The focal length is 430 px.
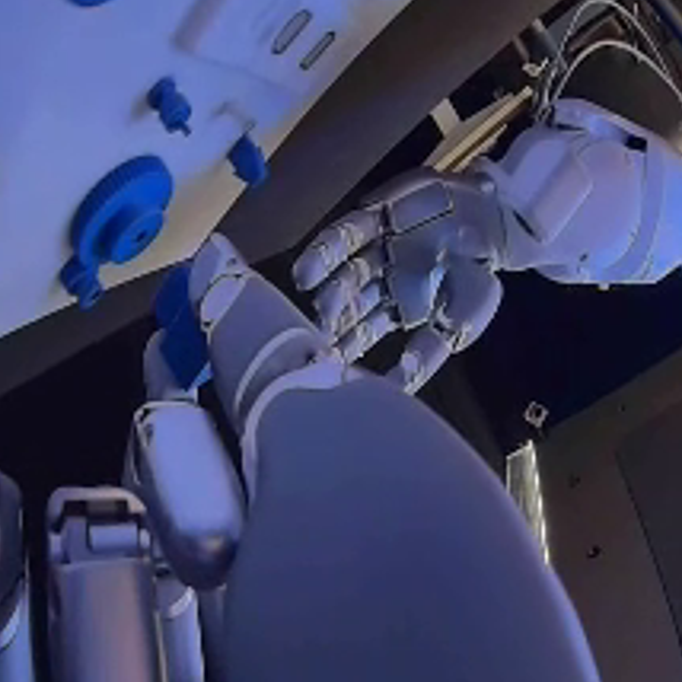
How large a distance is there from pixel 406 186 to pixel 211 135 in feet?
0.411

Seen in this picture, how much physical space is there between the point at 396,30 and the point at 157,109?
0.682 feet

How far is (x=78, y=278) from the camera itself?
0.205 metres

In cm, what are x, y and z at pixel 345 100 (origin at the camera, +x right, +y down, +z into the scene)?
(0.8, -16.6, 35.5)

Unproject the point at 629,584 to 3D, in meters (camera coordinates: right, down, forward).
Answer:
(1.406, 0.834, 1.654)

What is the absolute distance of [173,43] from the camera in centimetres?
14.9

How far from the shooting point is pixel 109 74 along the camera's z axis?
0.134 metres

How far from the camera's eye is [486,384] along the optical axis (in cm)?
337.1

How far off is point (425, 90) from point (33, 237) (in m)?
0.478

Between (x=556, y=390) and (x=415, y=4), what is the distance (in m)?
3.338

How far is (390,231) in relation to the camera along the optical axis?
0.288m

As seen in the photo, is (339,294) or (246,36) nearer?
(246,36)

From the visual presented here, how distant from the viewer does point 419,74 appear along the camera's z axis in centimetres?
43.6

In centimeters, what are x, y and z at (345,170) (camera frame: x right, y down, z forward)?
(1.0, -18.7, 58.0)

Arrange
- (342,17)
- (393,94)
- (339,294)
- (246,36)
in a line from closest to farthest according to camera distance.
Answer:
(246,36), (342,17), (339,294), (393,94)

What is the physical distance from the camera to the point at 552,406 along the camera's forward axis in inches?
125.79

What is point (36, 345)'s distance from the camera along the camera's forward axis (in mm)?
256

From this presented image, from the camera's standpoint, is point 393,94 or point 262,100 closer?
point 262,100

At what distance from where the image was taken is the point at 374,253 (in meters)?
0.290

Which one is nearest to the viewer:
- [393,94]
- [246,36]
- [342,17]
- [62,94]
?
[62,94]

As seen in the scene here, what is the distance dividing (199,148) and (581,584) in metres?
2.314

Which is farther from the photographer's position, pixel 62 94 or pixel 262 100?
pixel 262 100

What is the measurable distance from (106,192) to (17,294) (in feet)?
0.225
